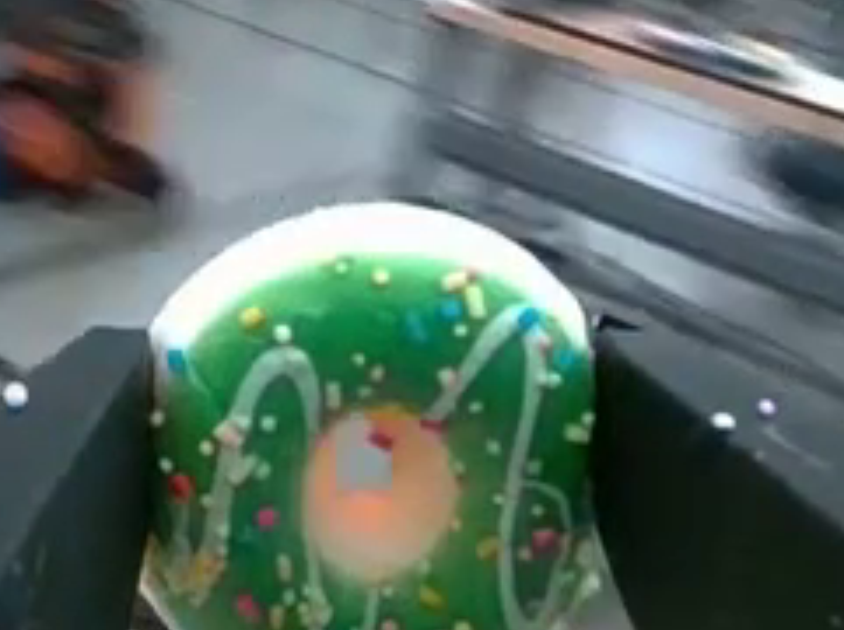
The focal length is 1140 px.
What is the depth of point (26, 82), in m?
3.08
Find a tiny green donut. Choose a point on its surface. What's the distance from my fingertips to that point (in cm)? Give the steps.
Where the fingertips would meet: at (368, 354), depth ≈ 10.9 cm
Tiny green donut: at (372, 369), depth ≈ 9.1 cm
Ahead = object depth − fingertip depth = 9.1 − 10.9 = -1.8 cm
Right of the fingertips ≈ -0.1 cm
Down from the fingertips ≈ -0.2 cm
Total distance = √(ahead² + right² + down²) = √((-1.8)² + (-0.1)² + (-0.2)²) = 1.8 cm
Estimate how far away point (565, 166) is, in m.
2.75
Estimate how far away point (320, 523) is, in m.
0.09
